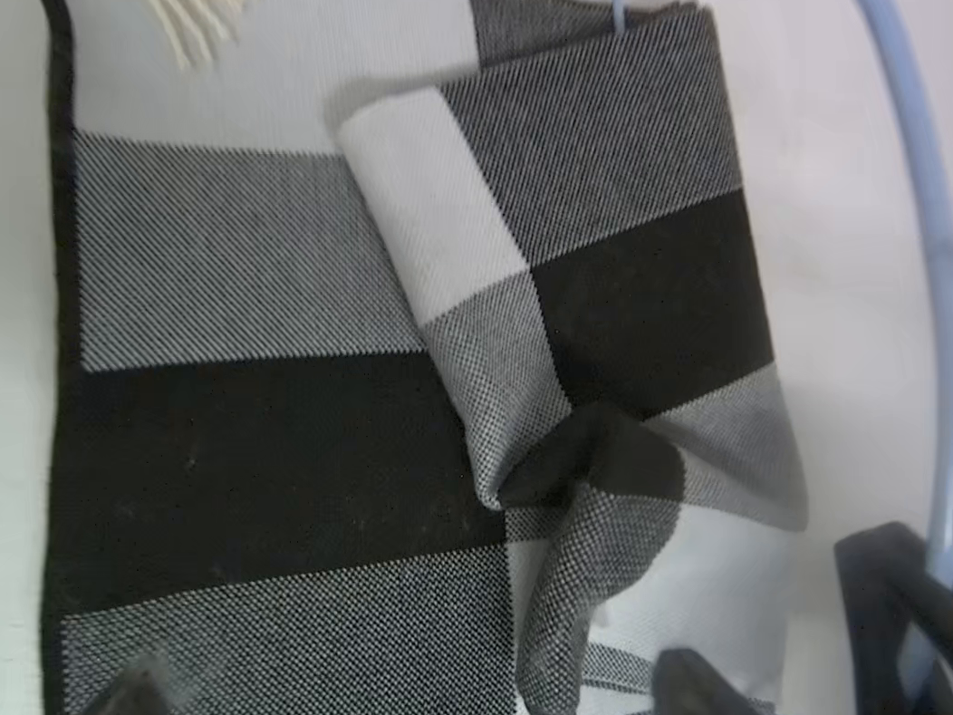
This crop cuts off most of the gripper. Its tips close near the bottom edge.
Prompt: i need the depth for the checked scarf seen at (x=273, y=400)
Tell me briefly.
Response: It's 22.1 centimetres away.

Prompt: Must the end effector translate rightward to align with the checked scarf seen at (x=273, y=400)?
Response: No.

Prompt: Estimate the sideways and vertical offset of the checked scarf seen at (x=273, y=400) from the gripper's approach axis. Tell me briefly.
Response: Shift 5.3 centimetres left and 3.1 centimetres down.

